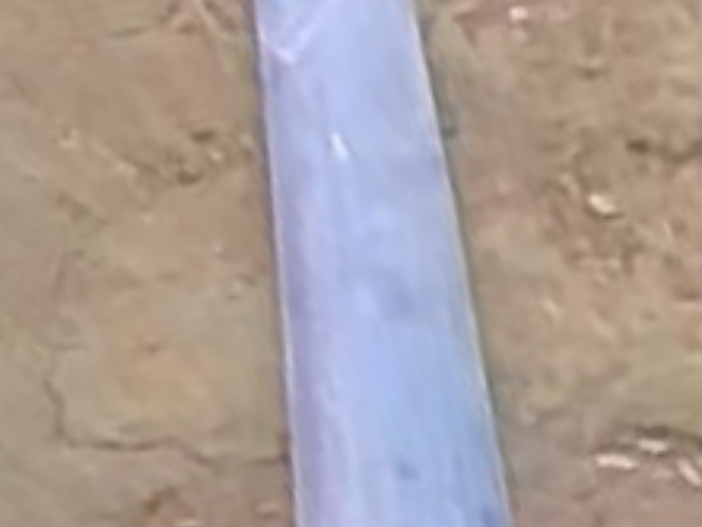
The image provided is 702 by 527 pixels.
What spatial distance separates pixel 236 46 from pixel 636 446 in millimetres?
201

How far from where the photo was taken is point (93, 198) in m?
0.693

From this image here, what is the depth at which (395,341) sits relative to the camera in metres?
0.617

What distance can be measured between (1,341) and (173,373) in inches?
1.89

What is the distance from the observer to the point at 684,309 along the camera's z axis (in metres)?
0.662

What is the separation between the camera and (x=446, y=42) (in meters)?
0.753

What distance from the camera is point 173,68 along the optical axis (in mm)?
740

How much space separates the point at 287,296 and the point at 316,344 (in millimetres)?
18

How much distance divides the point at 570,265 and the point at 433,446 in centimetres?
10.7

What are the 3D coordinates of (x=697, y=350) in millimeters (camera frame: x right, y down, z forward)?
(91, 23, 648)

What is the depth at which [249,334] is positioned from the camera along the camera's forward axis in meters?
0.642

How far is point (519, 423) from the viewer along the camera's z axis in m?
0.617

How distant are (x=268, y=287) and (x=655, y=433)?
0.368ft

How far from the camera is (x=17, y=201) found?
0.687 metres

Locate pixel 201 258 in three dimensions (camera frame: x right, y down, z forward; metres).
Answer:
(-0.041, -0.001, 0.671)

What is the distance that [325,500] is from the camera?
0.579m

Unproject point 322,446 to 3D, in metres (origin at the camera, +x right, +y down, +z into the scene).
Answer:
(-0.007, 0.044, 0.591)
